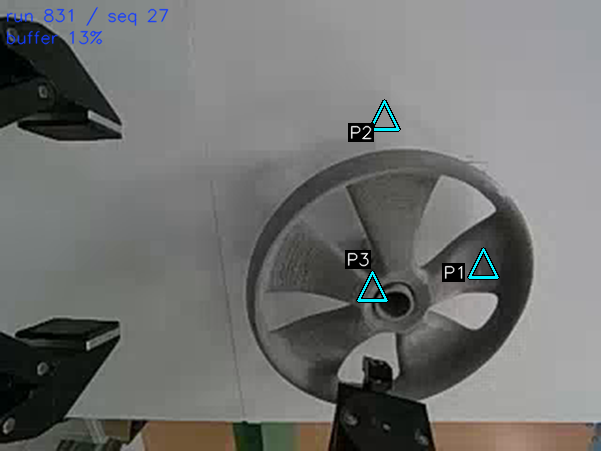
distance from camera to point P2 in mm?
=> 431
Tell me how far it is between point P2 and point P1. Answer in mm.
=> 185
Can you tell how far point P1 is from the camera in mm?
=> 418
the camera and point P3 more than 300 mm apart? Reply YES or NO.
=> YES
